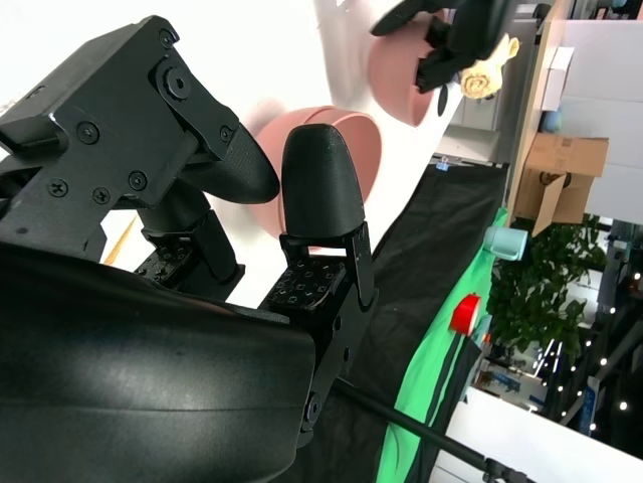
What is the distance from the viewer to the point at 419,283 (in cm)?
94.0

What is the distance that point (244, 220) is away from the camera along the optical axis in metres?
0.335

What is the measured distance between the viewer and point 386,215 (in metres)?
0.643

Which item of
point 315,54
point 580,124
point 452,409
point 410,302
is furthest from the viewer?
point 580,124

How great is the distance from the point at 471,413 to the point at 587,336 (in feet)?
9.325

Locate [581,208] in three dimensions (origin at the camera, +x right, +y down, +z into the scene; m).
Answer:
(1.246, -0.172, 1.900)

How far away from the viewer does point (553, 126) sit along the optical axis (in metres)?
1.861

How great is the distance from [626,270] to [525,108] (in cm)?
297.4

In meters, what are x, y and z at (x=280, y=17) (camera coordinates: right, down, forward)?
(-0.033, -0.174, 0.302)

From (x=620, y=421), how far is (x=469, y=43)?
4.660 m

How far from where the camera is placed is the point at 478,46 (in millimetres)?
329

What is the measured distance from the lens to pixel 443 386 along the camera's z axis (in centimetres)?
108.5

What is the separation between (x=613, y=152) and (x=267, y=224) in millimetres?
2146

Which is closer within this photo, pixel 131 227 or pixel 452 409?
pixel 131 227

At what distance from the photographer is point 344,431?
2.696ft

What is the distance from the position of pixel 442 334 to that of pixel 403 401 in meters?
0.180

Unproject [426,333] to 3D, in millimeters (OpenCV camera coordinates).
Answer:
(228, 198, 879)

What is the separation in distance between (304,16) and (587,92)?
77.13 inches

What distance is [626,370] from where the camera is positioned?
374.1 centimetres

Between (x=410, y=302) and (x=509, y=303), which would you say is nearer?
(x=410, y=302)

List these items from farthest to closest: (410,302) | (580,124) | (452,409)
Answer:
1. (580,124)
2. (452,409)
3. (410,302)

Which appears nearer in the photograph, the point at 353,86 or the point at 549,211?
the point at 353,86

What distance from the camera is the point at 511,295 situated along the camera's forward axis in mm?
3463
